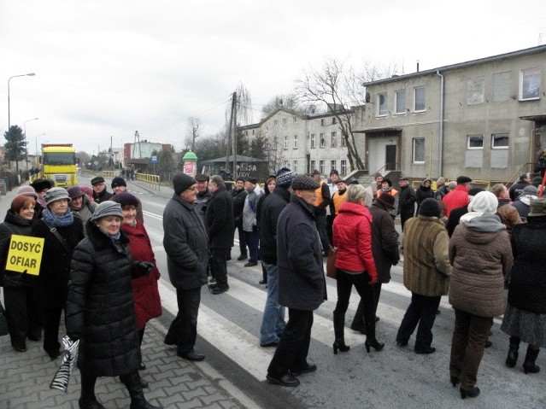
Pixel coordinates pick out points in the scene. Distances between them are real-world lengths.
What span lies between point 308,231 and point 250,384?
5.31ft

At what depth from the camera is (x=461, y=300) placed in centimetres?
431

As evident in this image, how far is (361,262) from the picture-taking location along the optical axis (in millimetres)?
4981

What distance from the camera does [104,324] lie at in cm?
357

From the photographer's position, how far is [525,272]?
14.9 ft

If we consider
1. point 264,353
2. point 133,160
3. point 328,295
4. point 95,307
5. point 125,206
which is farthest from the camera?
point 133,160

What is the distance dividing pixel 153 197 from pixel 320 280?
3007 cm

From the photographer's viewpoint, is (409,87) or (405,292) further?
(409,87)

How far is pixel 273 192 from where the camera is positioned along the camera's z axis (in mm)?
5406

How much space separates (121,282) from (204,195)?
5.13m

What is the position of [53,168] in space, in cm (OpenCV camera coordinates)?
(-1673, -274, 3539)

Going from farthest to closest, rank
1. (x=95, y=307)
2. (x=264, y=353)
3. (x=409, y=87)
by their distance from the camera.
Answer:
(x=409, y=87) > (x=264, y=353) > (x=95, y=307)

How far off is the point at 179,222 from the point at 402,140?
2918 centimetres

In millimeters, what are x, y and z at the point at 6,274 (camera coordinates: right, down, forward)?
(-3010, 791, 5243)

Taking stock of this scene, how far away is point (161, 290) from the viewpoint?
8162mm

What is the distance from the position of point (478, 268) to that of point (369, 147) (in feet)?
103

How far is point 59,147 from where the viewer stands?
36172 millimetres

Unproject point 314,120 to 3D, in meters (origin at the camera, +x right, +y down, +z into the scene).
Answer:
(4.68, -9.36, 51.94)

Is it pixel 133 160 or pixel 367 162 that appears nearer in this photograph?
pixel 367 162

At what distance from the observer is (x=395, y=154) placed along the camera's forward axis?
1304 inches

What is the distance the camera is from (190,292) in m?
4.89

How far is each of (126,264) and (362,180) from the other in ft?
102

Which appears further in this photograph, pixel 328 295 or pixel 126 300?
pixel 328 295
